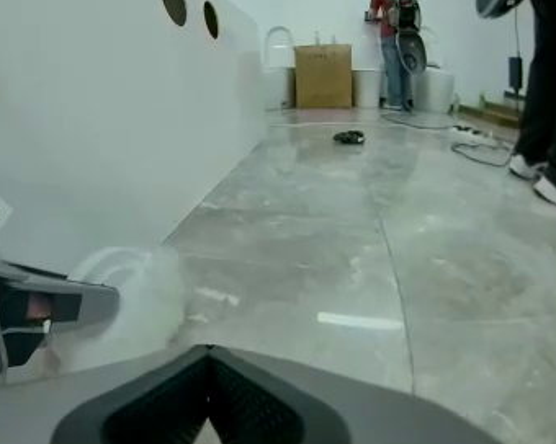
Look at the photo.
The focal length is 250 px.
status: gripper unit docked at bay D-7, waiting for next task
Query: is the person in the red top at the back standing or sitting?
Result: they're standing up.
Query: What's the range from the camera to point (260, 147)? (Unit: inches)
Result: 40.3
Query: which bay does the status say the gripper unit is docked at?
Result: bay D-7
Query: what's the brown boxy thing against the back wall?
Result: a cardboard box
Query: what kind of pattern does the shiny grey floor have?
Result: cloudy, marble-like mottling
